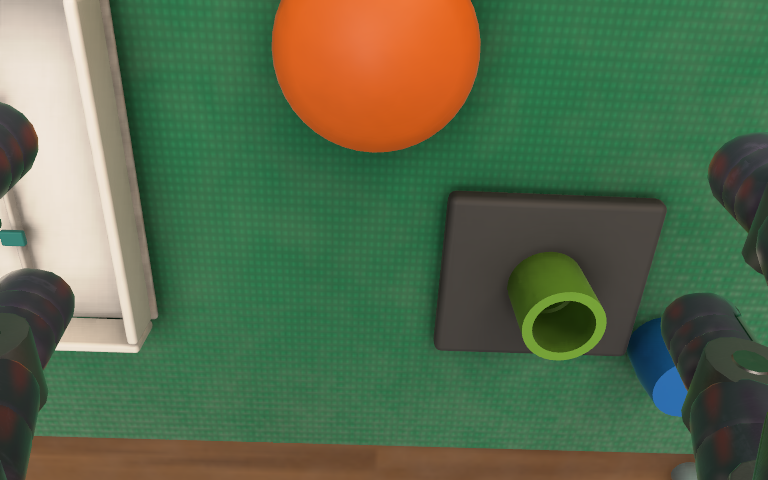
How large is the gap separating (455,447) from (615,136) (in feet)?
1.050

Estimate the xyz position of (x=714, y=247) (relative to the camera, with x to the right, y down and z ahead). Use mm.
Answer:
(258, 6, 477)

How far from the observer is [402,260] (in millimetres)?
481

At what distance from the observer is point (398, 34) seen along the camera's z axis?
0.322 m

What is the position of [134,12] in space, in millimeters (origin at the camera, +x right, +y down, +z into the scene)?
(-160, -146, 393)

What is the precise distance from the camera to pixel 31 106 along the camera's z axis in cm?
41.5

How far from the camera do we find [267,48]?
404mm

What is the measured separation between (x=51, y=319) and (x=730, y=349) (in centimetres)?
16.0

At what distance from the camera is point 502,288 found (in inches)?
18.61

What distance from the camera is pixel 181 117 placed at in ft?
1.397

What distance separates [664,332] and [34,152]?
162 mm

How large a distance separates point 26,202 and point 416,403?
1.165ft

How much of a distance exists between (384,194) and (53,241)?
0.254 meters

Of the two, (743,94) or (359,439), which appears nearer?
(743,94)

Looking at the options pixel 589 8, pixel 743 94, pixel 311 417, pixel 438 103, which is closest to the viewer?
pixel 438 103

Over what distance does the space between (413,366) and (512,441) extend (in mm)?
131

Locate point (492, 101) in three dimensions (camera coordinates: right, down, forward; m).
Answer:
(0.075, -0.095, 0.422)

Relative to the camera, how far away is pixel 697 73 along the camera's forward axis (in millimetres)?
414

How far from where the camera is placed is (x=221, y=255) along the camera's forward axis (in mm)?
478

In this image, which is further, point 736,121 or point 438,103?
point 736,121

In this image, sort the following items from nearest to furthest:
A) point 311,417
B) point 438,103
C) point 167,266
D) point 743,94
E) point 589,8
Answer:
point 438,103 → point 589,8 → point 743,94 → point 167,266 → point 311,417

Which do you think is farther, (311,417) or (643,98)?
(311,417)

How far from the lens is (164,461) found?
590 millimetres
